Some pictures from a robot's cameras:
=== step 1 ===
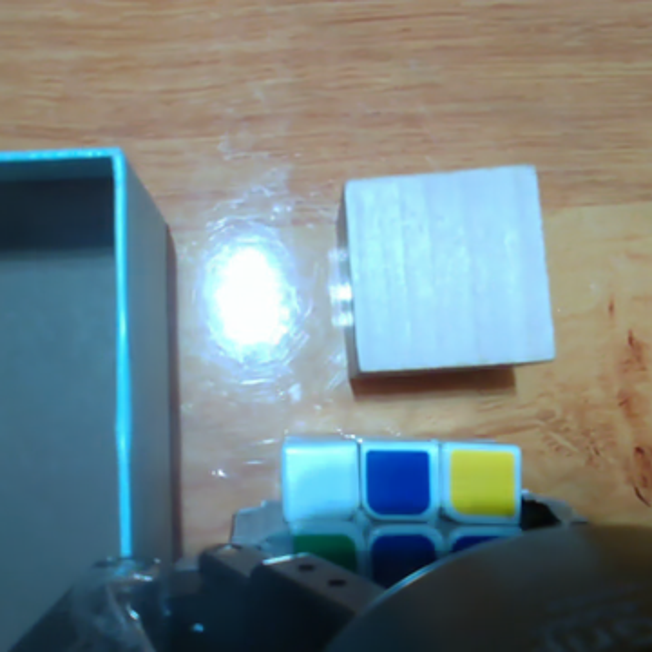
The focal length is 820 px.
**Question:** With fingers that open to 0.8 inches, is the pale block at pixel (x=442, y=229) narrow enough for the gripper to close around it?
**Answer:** Nope

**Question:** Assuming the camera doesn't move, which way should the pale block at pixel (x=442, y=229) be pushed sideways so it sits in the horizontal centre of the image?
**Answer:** Left

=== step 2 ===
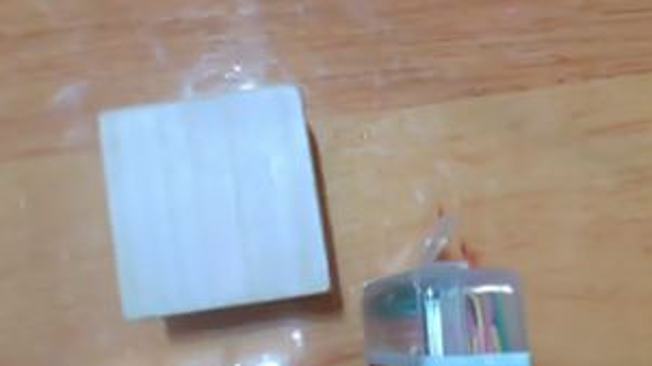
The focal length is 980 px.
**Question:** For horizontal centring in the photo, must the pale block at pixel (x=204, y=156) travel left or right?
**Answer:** Right

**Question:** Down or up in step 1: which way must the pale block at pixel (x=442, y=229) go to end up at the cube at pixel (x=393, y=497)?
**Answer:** Down

